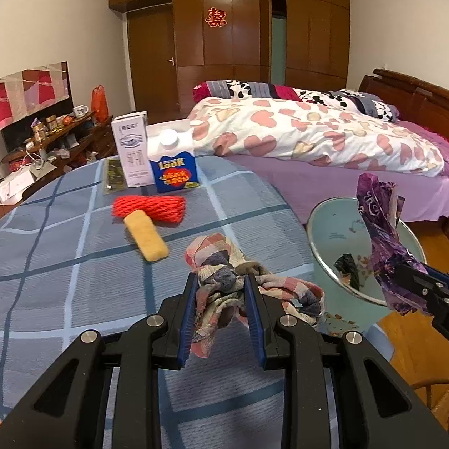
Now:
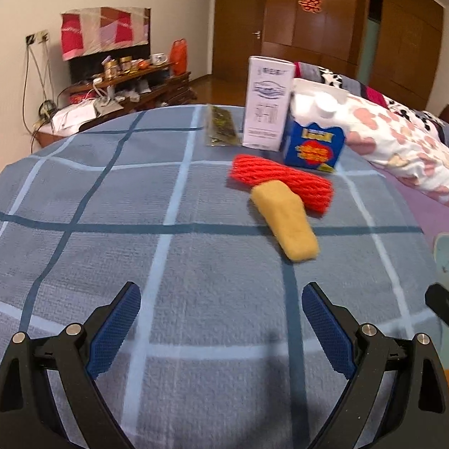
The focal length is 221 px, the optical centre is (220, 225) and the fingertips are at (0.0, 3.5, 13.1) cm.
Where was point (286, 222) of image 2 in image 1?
[140, 237]
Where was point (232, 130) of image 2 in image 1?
[121, 177]
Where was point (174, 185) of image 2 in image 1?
[81, 231]
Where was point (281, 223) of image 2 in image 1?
[138, 239]
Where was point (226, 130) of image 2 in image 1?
[116, 178]
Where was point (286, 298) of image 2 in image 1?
[145, 286]
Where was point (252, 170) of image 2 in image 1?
[124, 207]
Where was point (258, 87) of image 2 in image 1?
[123, 142]
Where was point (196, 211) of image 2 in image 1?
[94, 245]
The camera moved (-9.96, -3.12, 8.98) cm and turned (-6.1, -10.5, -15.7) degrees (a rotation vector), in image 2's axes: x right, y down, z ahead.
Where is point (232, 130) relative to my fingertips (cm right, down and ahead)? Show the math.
Same point in image 1: (121, 177)
Lens distortion: too large to triangulate
Depth ≈ 31.2 cm
Right of the camera ≈ 1.7 cm
Down from the camera ≈ -14.3 cm
Offset = (right, down, depth) - fingertips = (1.7, -14.3, 31.2) - (0.0, 3.5, 13.1) = (1.7, -17.8, 18.1) cm
Would closing now pinch that exact spot? no
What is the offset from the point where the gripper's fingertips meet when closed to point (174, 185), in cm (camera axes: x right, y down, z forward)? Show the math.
Same point in image 1: (81, 231)
Lens distortion: too large to triangulate
Depth ≈ 23.4 cm
Right of the camera = (x - centre x) * depth / focal length = (174 - 220) * 23.4 / 221 = -4.9 cm
Down from the camera = (y - centre y) * depth / focal length = (185 - 225) * 23.4 / 221 = -4.2 cm
Offset = (right, down, depth) - fingertips = (-4.9, -4.2, 23.4) - (0.0, 3.5, 13.1) = (-4.9, -7.7, 10.3) cm
Would closing now pinch that exact spot? no
